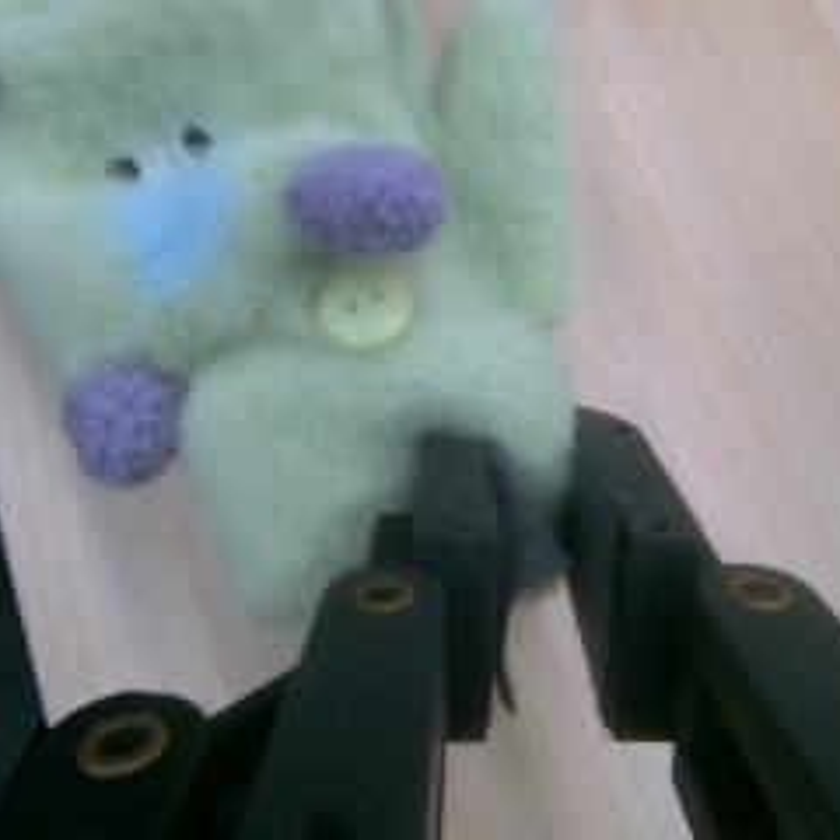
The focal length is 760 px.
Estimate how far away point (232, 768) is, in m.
0.057
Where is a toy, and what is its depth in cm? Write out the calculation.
Position in the image: (267, 201)
Endpoints: (19, 311), (561, 311)
Apparent size = 561 - 19 = 542 px
Physical size ≈ 7.1 cm
Depth = focal length × physical size / apparent size = 760 × 7.1 / 542 = 10.0 cm
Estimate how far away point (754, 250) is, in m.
0.151
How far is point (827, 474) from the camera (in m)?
0.140
